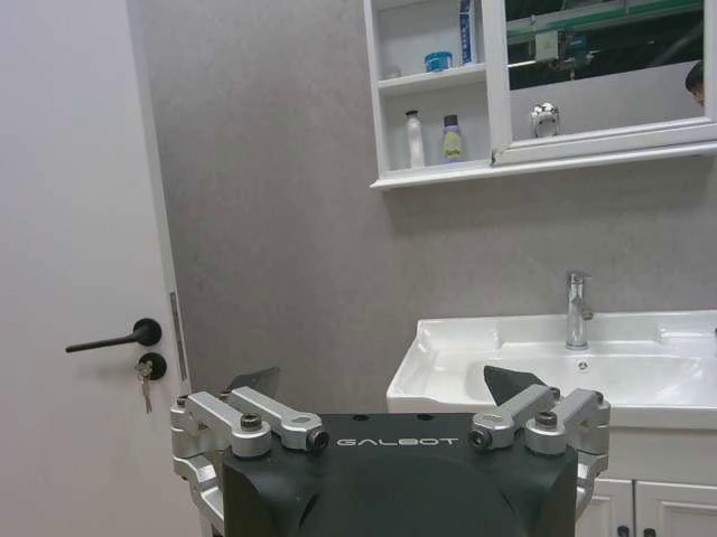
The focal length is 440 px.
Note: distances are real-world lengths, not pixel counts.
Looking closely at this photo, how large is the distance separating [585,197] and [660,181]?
0.534 feet

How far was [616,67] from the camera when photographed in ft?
3.098

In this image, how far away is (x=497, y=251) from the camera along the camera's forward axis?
114.2cm

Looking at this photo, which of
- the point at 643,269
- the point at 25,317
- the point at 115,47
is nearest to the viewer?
the point at 25,317

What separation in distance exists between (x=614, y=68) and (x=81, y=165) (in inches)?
43.08

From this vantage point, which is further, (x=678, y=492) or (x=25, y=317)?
(x=678, y=492)

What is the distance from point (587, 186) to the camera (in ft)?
3.489

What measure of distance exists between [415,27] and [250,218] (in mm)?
691

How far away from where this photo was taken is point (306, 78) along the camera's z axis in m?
1.218

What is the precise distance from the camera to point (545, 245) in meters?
1.109

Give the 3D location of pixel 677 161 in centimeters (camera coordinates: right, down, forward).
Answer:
(73.0, -25.9, 100.4)

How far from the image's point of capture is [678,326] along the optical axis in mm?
1031

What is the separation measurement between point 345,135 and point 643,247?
2.641 ft

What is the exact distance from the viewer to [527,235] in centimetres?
111.7

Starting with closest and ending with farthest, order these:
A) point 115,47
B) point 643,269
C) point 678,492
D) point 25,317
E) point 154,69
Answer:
point 25,317 → point 678,492 → point 115,47 → point 643,269 → point 154,69

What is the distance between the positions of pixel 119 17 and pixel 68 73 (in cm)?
13.3

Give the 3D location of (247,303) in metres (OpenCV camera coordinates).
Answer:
(-0.351, 0.092, 1.366)

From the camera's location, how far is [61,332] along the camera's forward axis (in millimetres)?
806

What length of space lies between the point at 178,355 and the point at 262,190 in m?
0.676

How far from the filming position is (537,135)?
39.62 inches

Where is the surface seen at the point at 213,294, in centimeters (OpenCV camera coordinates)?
(-46.5, 6.6, 139.5)

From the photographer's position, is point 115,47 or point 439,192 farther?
point 439,192

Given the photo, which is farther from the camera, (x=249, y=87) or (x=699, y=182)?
(x=249, y=87)
